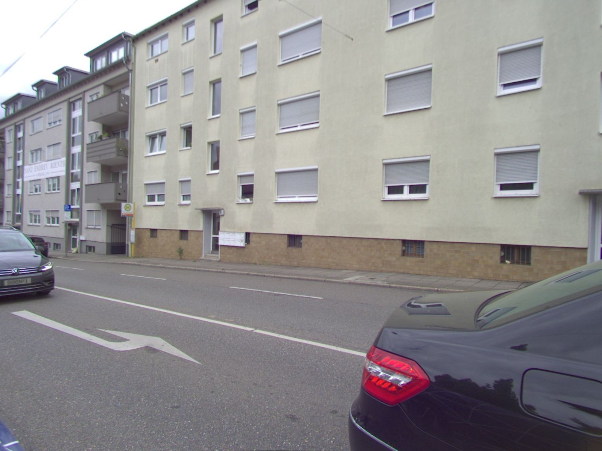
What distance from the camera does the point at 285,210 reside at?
51.9ft

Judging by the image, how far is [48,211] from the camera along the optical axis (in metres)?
31.0

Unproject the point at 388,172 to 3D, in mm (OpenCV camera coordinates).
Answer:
(3042, -1800, 13385)

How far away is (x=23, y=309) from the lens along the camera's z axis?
6.89m

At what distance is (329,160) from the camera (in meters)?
14.6

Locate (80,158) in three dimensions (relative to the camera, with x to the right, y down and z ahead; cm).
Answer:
(-1656, -492, 2722)

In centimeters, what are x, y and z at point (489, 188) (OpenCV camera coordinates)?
(553, -105, 1141)

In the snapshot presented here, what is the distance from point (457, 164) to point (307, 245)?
6.19m

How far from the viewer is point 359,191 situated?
13843 mm

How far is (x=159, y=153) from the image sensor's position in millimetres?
21605

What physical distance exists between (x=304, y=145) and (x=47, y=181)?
2757cm

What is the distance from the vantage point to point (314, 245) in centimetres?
1500

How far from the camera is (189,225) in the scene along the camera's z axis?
19519mm

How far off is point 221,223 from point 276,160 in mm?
4278

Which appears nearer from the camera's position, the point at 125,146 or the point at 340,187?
the point at 340,187

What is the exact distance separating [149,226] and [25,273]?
14.1 metres

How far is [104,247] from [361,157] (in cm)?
1980

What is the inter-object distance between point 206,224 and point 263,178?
4452 millimetres

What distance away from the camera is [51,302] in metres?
7.78

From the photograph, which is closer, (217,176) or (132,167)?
(217,176)

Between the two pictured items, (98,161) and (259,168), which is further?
(98,161)

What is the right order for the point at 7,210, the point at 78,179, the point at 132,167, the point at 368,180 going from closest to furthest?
the point at 368,180 < the point at 132,167 < the point at 78,179 < the point at 7,210

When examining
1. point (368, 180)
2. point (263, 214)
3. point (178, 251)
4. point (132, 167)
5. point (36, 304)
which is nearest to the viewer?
point (36, 304)
